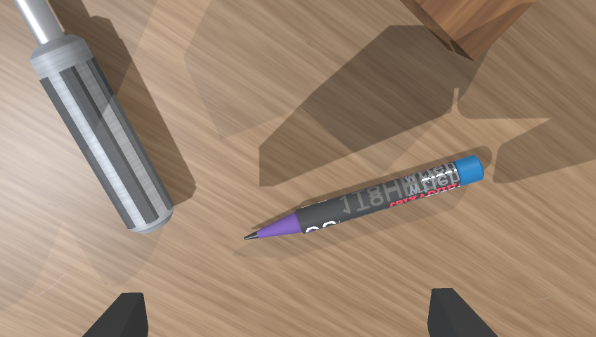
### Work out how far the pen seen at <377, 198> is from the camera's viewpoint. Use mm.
Around 196 mm.

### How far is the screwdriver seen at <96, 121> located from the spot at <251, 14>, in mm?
Around 67 mm.

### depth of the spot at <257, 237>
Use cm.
Around 20.5 cm.

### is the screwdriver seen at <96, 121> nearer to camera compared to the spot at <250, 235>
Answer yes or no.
Yes.

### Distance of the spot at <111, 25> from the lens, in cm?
Around 17.8 cm.

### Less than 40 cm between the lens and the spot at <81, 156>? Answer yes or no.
Yes.

